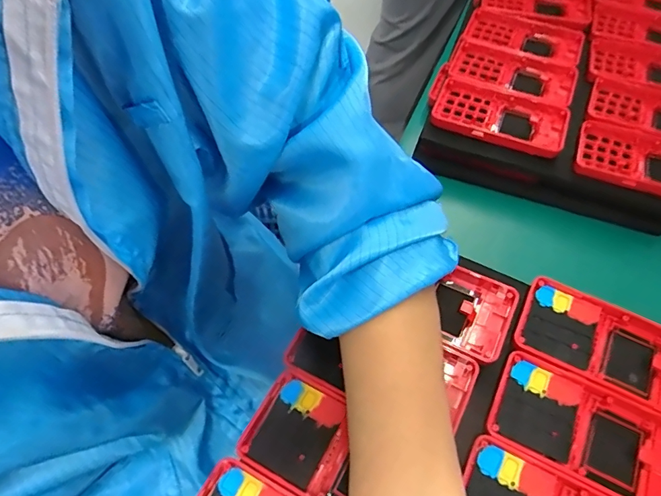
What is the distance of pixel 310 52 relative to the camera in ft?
0.741

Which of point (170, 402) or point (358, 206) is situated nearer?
point (358, 206)

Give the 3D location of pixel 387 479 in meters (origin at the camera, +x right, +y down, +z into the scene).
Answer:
(0.028, 0.111, 0.212)

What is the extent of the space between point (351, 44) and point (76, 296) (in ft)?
0.682

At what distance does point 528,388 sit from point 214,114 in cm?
25.8

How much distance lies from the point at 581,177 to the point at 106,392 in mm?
406

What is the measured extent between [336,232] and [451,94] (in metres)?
0.266

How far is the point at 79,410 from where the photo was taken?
243 millimetres

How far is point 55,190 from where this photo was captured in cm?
18.1

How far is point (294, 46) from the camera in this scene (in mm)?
225

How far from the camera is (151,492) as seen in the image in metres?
0.342

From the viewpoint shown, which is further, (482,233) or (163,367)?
(482,233)

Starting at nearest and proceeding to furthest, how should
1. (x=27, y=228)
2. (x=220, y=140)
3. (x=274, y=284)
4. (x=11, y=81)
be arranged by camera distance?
(x=11, y=81)
(x=27, y=228)
(x=220, y=140)
(x=274, y=284)

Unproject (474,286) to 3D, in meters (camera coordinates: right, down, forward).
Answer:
(0.109, 0.029, 0.331)

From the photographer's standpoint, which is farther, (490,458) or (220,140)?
(490,458)

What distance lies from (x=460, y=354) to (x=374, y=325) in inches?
3.71

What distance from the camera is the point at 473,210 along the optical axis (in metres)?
0.441

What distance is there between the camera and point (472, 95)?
43.7cm

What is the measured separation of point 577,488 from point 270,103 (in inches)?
11.15

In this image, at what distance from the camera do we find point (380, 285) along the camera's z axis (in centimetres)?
24.0

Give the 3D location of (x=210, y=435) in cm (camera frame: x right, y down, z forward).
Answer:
(-9.9, 15.4, 37.2)

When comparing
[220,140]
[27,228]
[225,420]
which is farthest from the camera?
[225,420]

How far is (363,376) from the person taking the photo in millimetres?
234
